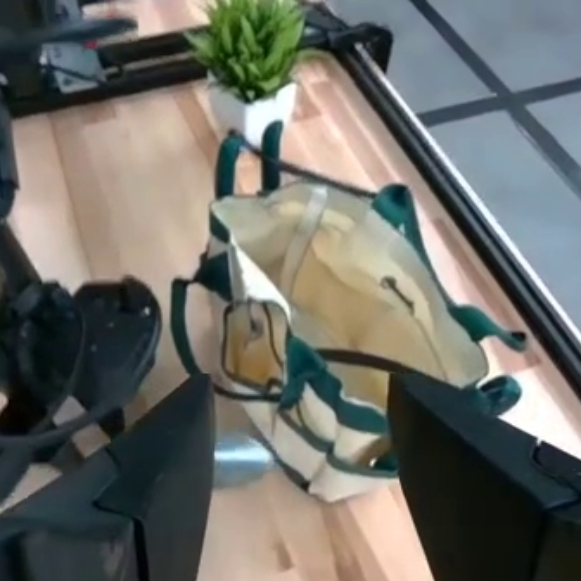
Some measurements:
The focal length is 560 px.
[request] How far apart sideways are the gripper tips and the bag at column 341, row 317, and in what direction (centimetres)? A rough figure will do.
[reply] Right by 5 cm
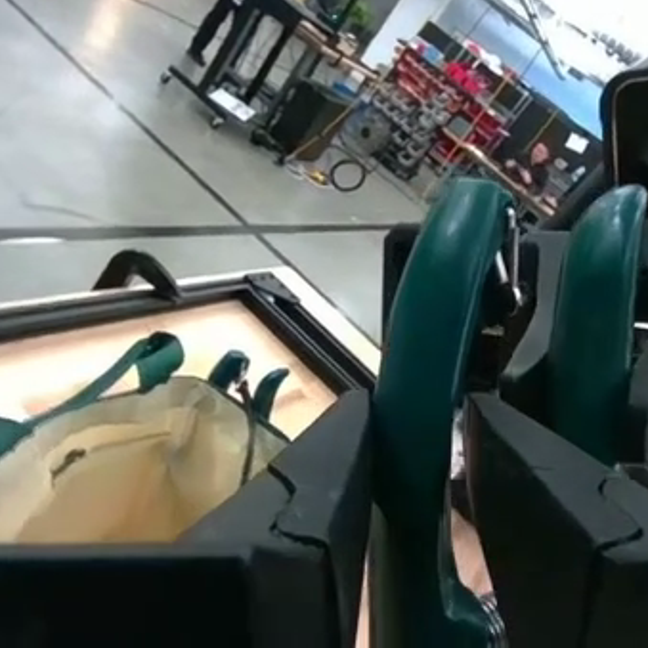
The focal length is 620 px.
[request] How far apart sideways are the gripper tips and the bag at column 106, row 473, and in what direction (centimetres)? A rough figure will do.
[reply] Left by 15 cm
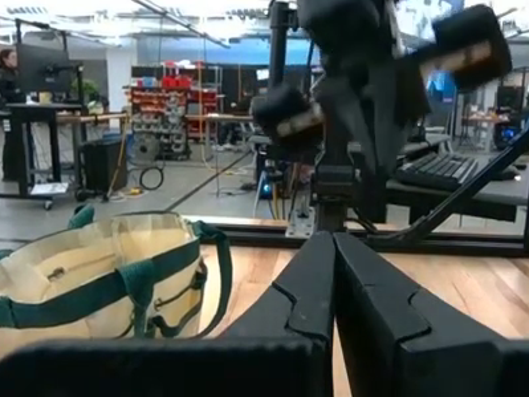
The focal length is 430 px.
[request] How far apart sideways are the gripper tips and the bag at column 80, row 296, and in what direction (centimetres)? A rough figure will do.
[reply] Left by 14 cm
